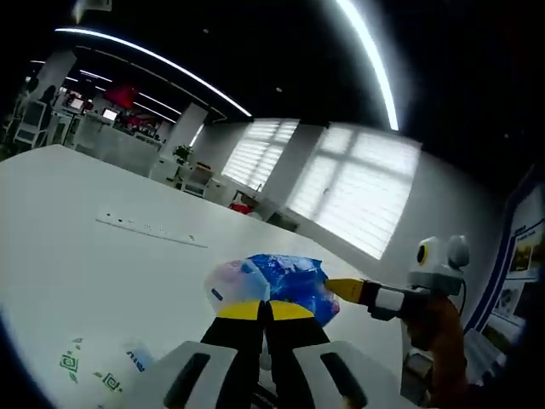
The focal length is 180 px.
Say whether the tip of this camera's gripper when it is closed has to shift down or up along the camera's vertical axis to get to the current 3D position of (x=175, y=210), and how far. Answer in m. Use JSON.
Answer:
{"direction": "up", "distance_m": 0.075}

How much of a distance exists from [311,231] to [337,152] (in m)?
1.301

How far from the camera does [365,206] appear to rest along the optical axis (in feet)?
6.888

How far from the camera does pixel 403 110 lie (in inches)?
60.10

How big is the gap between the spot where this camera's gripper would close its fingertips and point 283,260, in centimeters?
5.3

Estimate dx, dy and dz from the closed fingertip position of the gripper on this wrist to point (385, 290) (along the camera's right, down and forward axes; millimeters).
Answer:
(117, 21, 15)

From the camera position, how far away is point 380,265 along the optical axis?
178.1 centimetres

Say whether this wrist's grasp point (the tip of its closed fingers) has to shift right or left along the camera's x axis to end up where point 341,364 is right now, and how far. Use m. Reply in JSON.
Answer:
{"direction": "right", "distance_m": 0.029}

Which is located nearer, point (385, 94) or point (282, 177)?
point (385, 94)

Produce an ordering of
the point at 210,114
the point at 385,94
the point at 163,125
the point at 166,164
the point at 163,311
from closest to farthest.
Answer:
the point at 163,311 < the point at 385,94 < the point at 166,164 < the point at 163,125 < the point at 210,114

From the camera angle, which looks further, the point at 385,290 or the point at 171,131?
the point at 171,131

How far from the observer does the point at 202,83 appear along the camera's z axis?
291.4 centimetres

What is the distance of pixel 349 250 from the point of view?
2091mm

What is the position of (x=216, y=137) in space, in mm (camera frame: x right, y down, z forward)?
(-1672, -2562, 5292)

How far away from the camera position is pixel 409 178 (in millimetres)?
1765

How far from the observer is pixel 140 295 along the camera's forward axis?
18.1 centimetres

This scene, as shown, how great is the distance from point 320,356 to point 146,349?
0.583ft

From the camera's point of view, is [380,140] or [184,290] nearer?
[184,290]

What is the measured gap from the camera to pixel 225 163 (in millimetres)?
4612

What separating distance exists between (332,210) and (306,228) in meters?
0.460

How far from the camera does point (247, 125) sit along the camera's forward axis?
4.573m

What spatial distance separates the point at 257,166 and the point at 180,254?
3.613 m

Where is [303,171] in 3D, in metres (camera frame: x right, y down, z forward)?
(0.585, -0.752, 2.913)

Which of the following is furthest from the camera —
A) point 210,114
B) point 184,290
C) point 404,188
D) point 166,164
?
point 210,114

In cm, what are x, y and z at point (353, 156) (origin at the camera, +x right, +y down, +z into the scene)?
(127.3, -90.2, 237.5)

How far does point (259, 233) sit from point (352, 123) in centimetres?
271.1

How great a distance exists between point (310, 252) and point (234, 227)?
57.7 centimetres
